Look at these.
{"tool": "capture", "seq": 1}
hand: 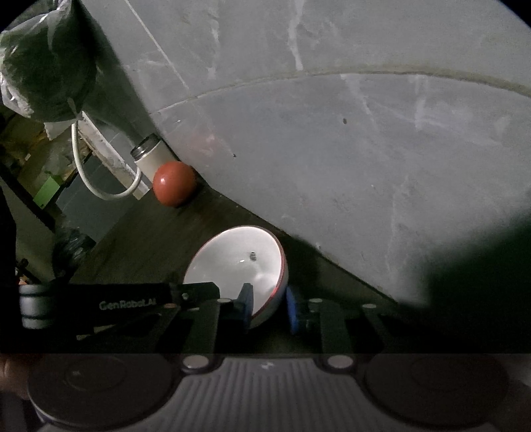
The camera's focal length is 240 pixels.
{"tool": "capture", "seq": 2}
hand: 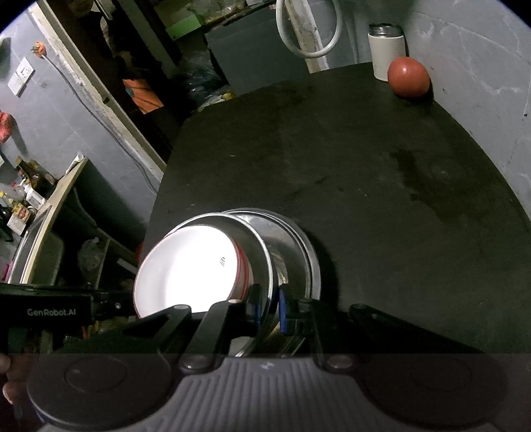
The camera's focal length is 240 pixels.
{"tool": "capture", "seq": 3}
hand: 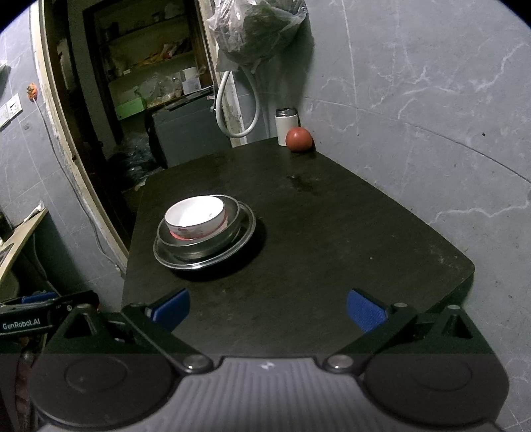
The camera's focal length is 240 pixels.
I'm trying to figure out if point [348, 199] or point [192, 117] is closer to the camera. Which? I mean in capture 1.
Point [348, 199].
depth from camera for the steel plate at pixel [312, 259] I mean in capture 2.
18.0 cm or so.
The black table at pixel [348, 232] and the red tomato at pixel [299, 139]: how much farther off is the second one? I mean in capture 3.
About 25.6 cm further away.
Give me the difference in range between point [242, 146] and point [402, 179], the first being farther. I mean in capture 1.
Roughly 8.6 cm.
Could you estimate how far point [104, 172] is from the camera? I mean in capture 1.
I'd estimate 88.3 cm.
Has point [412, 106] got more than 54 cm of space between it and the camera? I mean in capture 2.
No.
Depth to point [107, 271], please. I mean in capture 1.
The camera is 36.9 cm from point [107, 271].
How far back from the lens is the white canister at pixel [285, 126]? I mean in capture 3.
67.1 cm from the camera.
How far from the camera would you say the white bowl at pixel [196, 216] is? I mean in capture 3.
33.2 cm.
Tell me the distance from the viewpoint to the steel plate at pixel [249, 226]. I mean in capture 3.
That's 36.2 cm.
